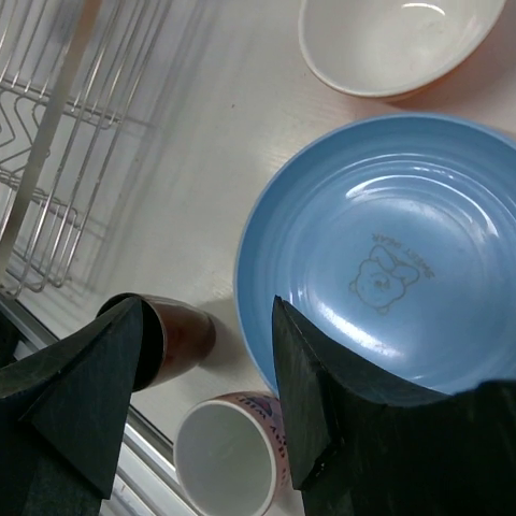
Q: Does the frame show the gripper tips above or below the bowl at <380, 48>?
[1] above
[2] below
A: [2] below
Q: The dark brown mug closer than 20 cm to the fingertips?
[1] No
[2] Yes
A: [2] Yes
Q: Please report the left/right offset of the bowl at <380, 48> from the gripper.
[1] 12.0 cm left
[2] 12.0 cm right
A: [2] 12.0 cm right
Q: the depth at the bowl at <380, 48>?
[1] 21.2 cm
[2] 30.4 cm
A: [2] 30.4 cm
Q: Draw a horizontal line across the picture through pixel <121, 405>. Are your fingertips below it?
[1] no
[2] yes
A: [1] no
